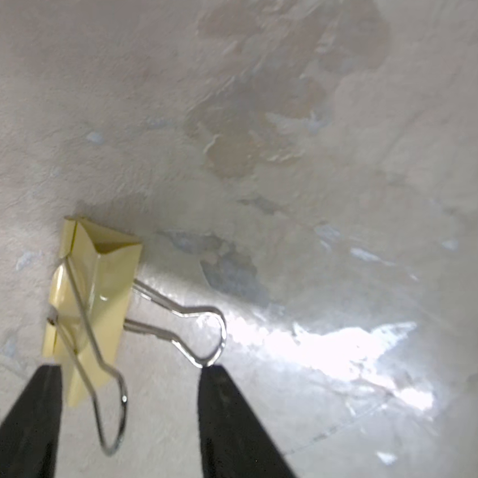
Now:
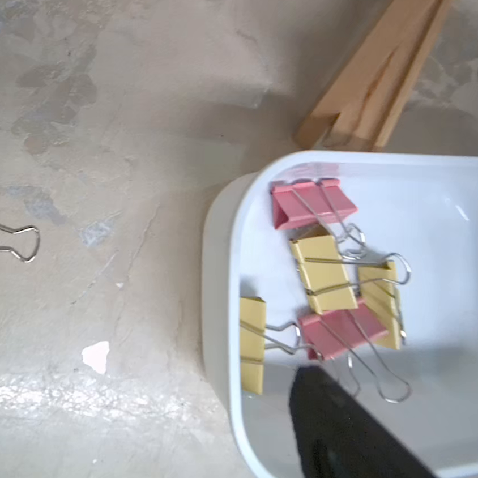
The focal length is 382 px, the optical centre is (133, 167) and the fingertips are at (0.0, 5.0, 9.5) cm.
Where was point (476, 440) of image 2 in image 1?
out of view
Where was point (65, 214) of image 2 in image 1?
[280, 301]
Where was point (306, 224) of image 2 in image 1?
out of view
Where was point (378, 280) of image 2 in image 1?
out of view
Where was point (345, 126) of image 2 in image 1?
out of view
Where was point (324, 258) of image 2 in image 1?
out of view
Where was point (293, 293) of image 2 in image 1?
out of view
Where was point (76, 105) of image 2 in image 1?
[329, 75]
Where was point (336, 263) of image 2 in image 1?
out of view
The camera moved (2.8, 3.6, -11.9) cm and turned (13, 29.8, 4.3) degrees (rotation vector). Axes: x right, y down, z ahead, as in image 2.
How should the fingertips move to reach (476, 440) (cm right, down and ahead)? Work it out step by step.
In image 1: out of view, so can't triangulate
Depth ~ 22.4 cm
Right of the camera ~ 20.3 cm
Down from the camera ~ 15.1 cm
From the fingertips = (right, down, depth) - fingertips = (20.3, 15.1, 22.4) - (0.0, 5.0, 9.5) = (20.3, 10.1, 12.9) cm
Between the fingers? no
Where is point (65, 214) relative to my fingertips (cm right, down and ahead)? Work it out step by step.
In image 1: (280, 301)
Lens distortion: small
With the camera's turn undone = (280, 301) rotated by (-13, -29.8, -4.3) degrees = (91, 392)
Disparity in y = 392 - 214 = 178 px
Pixels from centre = 392 - 167 = 225 px
Depth = (focal length * move down - pixels from centre * move ahead) / disparity = (382 * 3.6 - 225 * (-11.9)) / 178 = (1375.2 - (-2677.5)) / 178 = 4052.7 / 178 = 22.8 cm
Right of the camera ~ -4.1 cm
Down from the camera ~ 2.6 cm
From the fingertips = (right, down, depth) - fingertips = (-4.1, 2.6, 22.8) - (0.0, 5.0, 9.5) = (-4.1, -2.4, 13.3) cm
Between the fingers? no
